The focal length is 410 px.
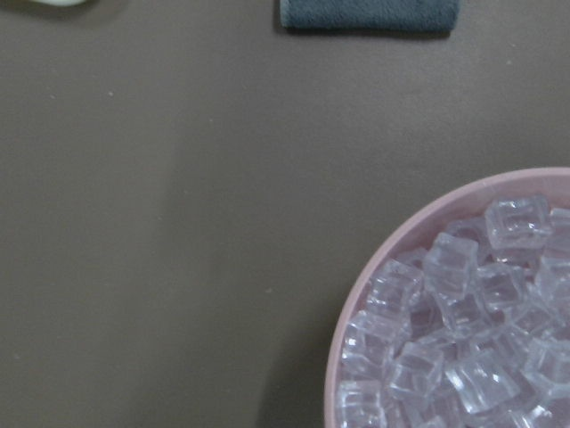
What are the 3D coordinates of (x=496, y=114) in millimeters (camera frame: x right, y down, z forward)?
(144, -67, 282)

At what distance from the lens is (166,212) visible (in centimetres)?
28.0

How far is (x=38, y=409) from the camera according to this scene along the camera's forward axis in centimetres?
26.5

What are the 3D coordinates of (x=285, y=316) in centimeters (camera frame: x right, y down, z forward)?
(0.0, 6.8, 26.9)

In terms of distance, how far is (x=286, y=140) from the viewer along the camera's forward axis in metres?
0.284

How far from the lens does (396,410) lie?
203 millimetres

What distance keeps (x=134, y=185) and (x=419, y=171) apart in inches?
7.68

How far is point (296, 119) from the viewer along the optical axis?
0.286m

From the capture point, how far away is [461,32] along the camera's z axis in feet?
0.953

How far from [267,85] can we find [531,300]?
20.9 cm

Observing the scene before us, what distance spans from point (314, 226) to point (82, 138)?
0.568ft

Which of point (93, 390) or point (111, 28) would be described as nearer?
point (93, 390)

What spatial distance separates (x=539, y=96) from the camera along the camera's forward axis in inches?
11.13

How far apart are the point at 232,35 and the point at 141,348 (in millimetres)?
224

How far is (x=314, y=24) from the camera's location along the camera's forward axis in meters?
0.288

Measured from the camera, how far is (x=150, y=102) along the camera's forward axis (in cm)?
29.0

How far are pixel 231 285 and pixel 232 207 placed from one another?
0.052 metres

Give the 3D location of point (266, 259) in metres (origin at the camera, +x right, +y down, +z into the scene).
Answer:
(-0.013, 0.031, 0.274)

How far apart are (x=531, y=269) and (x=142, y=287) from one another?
23.2 cm

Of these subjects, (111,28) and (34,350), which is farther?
(111,28)
